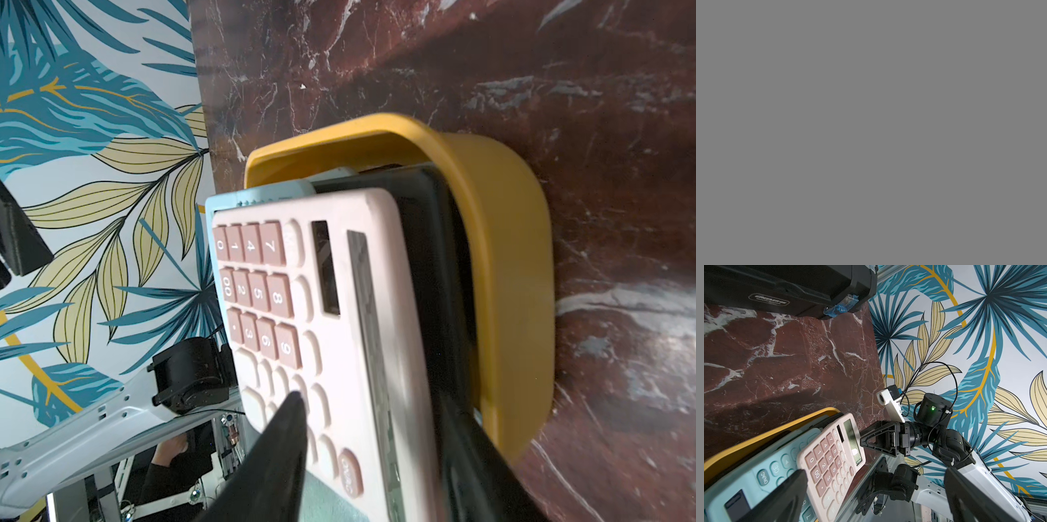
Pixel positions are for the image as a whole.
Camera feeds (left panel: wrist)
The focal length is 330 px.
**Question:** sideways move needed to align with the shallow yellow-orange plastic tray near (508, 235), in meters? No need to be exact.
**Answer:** Right: 0.04 m.

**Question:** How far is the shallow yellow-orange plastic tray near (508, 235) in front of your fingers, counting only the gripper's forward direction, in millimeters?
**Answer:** ~31 mm.

